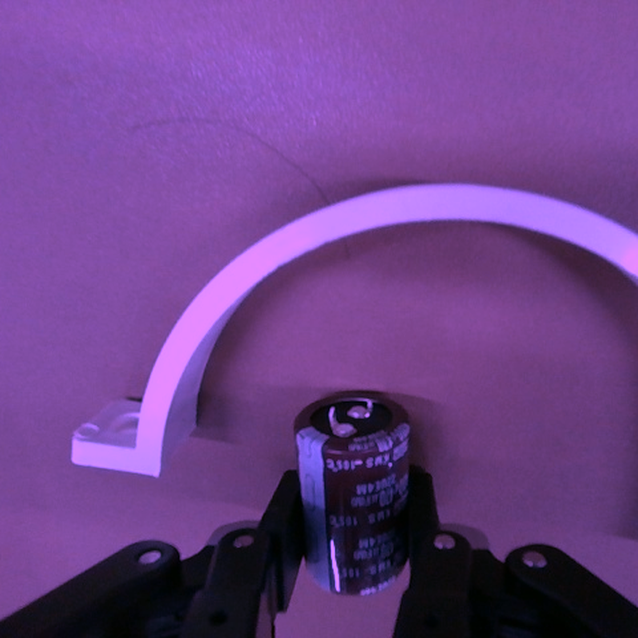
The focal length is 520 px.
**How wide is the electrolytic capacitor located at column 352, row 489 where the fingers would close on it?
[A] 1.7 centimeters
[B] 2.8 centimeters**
[B] 2.8 centimeters

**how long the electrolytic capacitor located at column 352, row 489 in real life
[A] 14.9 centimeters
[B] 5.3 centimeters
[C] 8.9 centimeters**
[B] 5.3 centimeters

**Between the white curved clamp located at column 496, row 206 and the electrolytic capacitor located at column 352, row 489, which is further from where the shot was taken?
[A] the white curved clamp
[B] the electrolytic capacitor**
[B] the electrolytic capacitor

